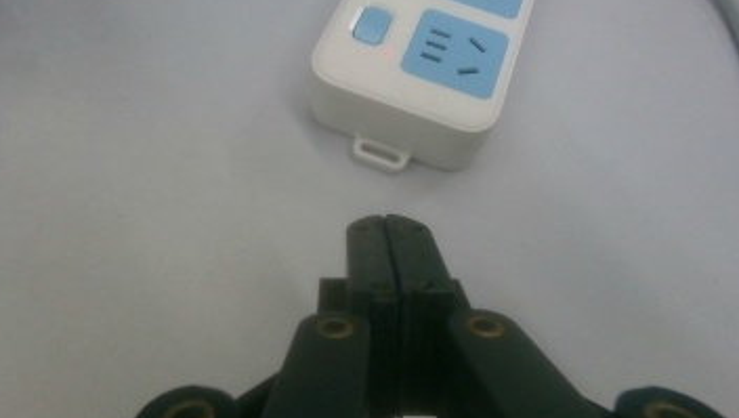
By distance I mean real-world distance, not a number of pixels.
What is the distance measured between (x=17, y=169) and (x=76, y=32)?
0.226 feet

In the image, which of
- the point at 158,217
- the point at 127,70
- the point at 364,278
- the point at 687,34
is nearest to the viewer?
the point at 364,278

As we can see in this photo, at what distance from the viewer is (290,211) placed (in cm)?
17.1

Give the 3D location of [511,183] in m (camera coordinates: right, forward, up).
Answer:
(0.057, 0.188, 0.010)

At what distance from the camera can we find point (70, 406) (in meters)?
0.134

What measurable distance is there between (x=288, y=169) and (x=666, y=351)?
15.4cm

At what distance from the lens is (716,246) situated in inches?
7.38

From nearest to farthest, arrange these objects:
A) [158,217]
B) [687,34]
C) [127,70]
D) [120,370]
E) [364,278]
[364,278] < [120,370] < [158,217] < [127,70] < [687,34]

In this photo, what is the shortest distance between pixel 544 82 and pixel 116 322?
200 mm

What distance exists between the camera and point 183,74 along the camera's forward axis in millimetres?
191

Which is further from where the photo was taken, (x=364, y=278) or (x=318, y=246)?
(x=318, y=246)

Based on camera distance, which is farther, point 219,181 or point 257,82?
point 257,82

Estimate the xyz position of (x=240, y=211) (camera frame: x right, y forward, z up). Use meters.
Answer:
(-0.048, 0.169, -0.001)

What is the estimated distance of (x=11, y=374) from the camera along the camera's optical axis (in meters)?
0.135

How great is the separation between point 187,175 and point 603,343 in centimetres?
16.5

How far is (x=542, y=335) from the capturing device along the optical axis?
0.163 metres

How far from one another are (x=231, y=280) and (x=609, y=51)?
8.00 inches

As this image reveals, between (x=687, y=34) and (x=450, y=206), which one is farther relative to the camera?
(x=687, y=34)

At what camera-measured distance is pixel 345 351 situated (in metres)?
0.066

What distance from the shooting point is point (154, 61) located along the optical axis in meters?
0.192

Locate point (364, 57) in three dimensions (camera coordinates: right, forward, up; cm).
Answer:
(-0.2, 16.8, 5.5)

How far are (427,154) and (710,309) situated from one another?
12.0cm

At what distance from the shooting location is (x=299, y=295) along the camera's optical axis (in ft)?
0.519
